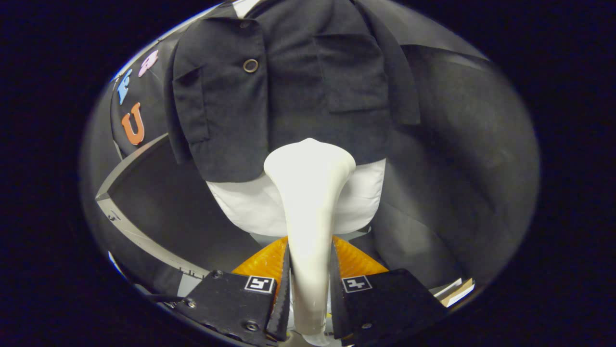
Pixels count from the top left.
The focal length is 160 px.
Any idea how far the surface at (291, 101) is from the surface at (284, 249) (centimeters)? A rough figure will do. 18 cm
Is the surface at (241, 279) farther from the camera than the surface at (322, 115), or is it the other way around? the surface at (322, 115)
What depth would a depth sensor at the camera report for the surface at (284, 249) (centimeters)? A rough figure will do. 11 cm
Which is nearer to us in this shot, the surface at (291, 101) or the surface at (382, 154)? the surface at (291, 101)
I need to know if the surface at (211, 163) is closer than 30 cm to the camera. yes
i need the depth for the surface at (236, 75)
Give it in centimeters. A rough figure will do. 14 cm
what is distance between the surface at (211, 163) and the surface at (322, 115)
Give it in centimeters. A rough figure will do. 18 cm
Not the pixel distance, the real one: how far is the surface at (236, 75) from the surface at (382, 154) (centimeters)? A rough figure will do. 24 cm
